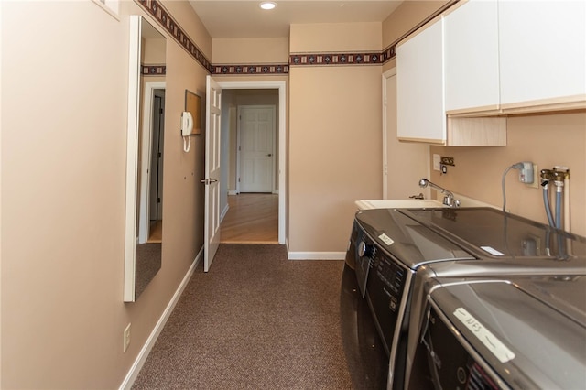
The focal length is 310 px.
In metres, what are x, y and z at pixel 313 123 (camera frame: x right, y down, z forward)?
(0.23, -0.80, 3.43)

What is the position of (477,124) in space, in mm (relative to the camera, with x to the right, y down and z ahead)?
(949, -365, 1592)

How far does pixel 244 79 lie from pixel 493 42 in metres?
3.06

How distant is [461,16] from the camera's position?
1.43m

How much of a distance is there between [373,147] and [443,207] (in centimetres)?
177

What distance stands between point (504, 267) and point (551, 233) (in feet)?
1.57

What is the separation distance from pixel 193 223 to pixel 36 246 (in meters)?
2.18

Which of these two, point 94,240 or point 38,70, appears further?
point 94,240

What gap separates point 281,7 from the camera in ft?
9.70

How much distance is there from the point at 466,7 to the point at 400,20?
1.71 metres

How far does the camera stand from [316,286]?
9.41 ft

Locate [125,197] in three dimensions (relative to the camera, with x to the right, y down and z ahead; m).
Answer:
(-0.85, 0.01, 1.58)

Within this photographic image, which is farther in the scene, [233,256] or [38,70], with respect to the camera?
[233,256]

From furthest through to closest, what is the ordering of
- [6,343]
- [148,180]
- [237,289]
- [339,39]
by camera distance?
[339,39], [237,289], [148,180], [6,343]

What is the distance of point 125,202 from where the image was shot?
1.58 meters

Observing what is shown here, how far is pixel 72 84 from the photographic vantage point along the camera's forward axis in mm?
1147

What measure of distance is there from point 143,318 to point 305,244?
2002 millimetres

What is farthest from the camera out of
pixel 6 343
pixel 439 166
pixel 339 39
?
pixel 339 39

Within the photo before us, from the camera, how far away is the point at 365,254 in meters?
1.21

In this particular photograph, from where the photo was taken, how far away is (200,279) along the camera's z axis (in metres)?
2.96

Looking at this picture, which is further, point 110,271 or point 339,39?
point 339,39

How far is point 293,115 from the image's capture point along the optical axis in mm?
3418

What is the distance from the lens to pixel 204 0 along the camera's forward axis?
2.79m
